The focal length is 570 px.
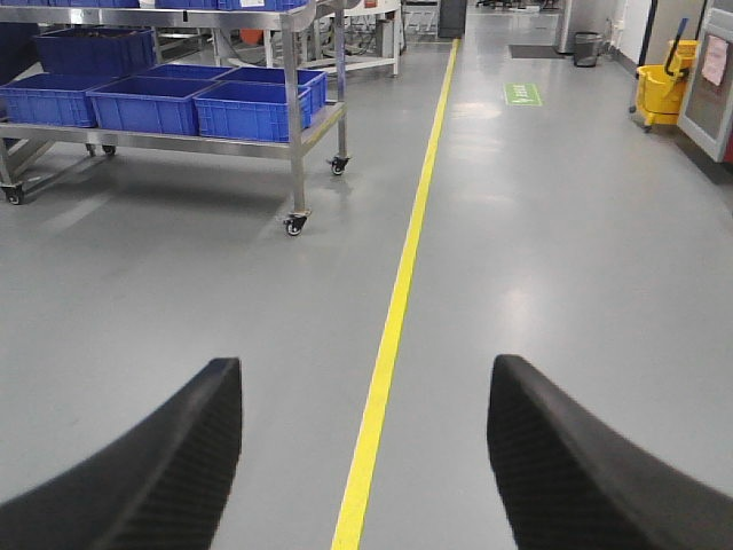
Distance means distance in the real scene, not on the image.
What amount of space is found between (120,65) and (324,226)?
1.224 meters

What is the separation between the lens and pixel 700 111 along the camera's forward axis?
321.5 cm

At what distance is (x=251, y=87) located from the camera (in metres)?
2.551

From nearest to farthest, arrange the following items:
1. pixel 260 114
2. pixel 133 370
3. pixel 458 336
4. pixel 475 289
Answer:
pixel 133 370, pixel 458 336, pixel 475 289, pixel 260 114

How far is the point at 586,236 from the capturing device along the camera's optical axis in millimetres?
2460

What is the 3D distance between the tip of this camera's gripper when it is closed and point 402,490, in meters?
1.309

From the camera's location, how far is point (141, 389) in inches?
63.35

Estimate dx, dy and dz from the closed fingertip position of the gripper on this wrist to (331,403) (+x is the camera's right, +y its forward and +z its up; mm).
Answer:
(-96, 1441, -378)

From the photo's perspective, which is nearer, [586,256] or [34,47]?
[586,256]

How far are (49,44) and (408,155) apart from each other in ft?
6.218

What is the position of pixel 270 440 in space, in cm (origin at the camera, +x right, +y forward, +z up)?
(-24.3, 144.7, -47.1)

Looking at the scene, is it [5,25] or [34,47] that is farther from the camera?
[34,47]

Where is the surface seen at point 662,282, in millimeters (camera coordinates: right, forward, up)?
(1108, 2134, -98)

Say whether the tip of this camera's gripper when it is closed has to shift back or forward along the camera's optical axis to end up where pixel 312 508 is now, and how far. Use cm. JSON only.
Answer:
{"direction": "forward", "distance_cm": 115.9}

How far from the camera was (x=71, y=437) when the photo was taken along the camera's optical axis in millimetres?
1456

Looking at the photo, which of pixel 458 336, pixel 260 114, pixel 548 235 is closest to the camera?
pixel 458 336

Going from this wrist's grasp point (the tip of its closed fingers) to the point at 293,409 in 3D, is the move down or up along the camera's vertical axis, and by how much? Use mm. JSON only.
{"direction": "down", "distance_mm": 388}

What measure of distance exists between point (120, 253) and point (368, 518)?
1547 millimetres

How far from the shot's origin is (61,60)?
8.755 feet

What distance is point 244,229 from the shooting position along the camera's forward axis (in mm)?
2489

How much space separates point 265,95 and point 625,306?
172.4cm

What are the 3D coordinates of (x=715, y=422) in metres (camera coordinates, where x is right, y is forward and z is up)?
(0.930, 1.521, -0.444)

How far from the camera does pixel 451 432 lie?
4.852 feet

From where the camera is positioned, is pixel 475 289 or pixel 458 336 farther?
pixel 475 289

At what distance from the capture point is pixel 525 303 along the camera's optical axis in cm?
200.3

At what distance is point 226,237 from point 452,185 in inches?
47.52

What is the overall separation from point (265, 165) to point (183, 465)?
3167 millimetres
